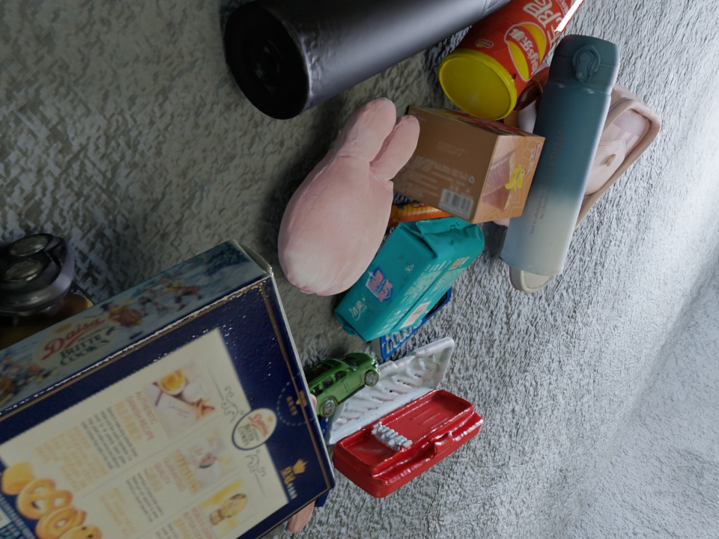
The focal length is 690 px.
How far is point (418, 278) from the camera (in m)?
0.588
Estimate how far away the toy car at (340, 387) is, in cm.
62.4
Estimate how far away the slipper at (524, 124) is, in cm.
77.5
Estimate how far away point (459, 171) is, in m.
0.575
